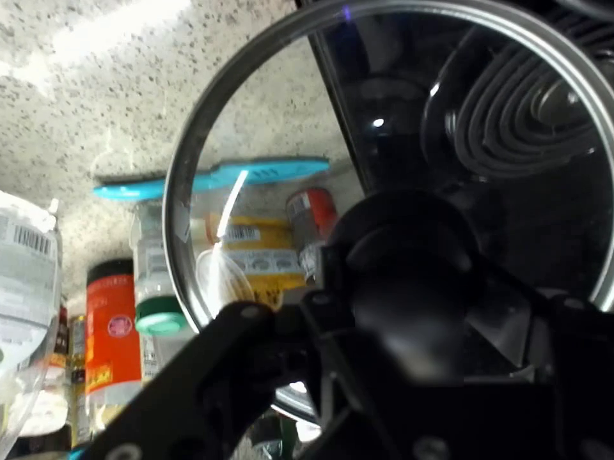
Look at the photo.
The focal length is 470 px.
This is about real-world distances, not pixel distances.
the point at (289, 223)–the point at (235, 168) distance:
0.096 meters
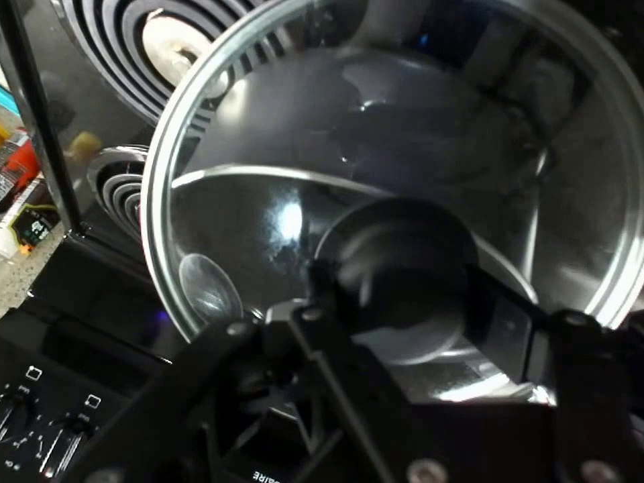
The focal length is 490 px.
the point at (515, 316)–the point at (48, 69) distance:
0.369 meters
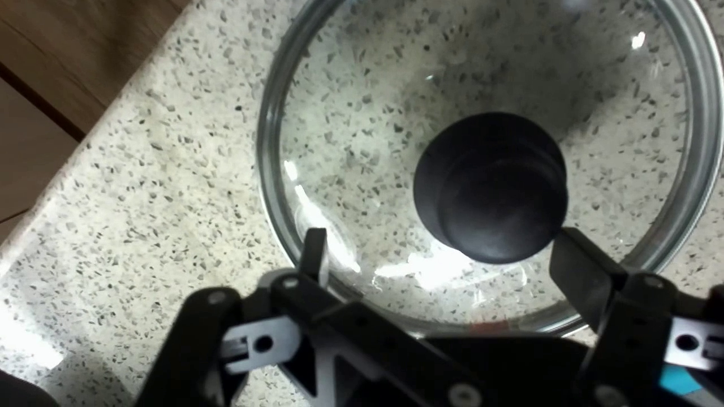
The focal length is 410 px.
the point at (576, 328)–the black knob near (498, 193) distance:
0.121 meters
